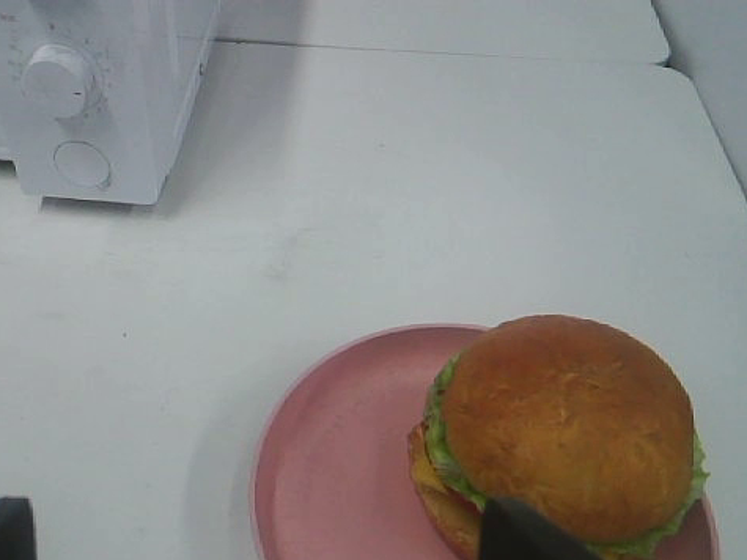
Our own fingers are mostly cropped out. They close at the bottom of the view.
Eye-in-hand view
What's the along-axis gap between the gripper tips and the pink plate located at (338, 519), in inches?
~8.9 inches
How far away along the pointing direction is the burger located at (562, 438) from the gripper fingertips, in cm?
~17.1 centimeters
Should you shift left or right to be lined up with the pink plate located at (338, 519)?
right
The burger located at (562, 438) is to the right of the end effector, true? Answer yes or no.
yes
